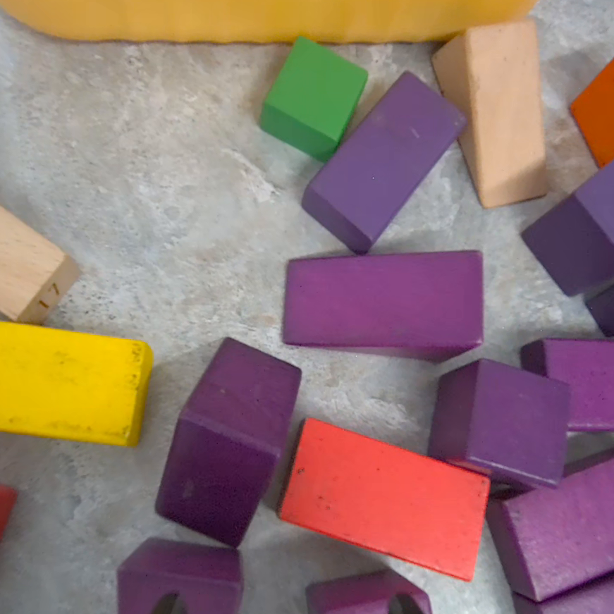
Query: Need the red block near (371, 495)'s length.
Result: approximately 6 cm
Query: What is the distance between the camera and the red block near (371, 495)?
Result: approximately 14 cm
